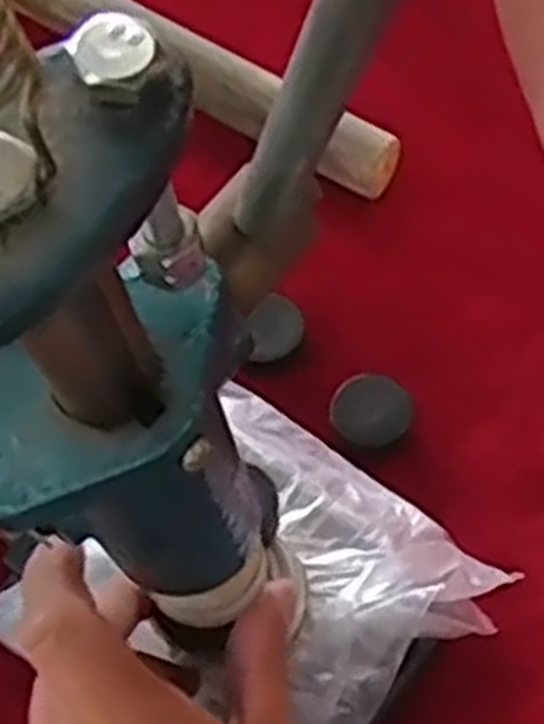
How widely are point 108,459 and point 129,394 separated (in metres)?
0.01

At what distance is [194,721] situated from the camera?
27.5 centimetres

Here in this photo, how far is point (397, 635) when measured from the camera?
0.36 meters

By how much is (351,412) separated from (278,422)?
0.101 feet

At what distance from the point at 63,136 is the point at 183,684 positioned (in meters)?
0.23

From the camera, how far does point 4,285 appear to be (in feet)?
0.54

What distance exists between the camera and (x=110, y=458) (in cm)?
21.6

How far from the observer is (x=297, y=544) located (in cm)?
38.2

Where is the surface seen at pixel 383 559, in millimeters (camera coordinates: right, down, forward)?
(41, 72, 374)

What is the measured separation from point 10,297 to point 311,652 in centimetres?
23.0

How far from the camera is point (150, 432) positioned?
0.22m

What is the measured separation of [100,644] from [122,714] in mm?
20

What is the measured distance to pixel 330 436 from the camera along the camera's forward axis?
422 mm

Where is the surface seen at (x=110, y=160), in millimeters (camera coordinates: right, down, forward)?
(-24, -31, 173)

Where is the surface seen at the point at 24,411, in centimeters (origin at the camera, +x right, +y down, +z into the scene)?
(-5.0, 1.1, 22.4)

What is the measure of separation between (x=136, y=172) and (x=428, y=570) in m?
0.24

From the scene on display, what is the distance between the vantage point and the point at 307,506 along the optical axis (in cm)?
39.2

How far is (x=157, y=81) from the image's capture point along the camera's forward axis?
17.7 cm
